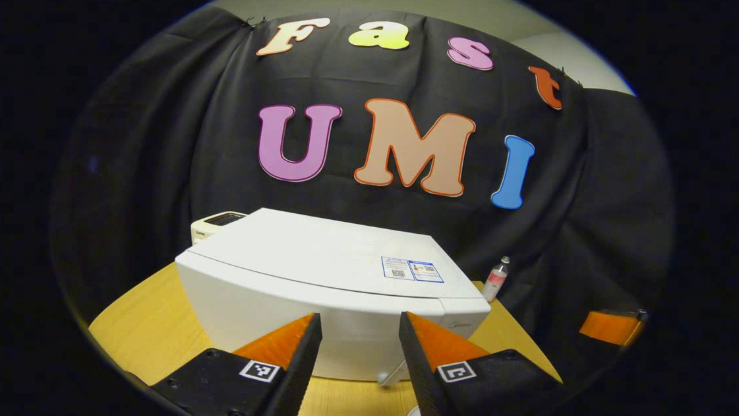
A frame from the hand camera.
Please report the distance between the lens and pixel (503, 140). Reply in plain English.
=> Approximately 22.0 in.
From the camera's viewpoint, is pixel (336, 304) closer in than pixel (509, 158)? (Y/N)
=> Y
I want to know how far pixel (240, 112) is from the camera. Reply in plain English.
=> It's 24.5 in away.
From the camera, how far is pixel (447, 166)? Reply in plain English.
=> Estimated at 23.0 in.
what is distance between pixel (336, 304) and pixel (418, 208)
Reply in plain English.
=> Roughly 19.2 in.
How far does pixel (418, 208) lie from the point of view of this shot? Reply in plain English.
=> That's 24.4 in.
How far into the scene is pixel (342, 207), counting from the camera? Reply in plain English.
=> Maybe 25.4 in.
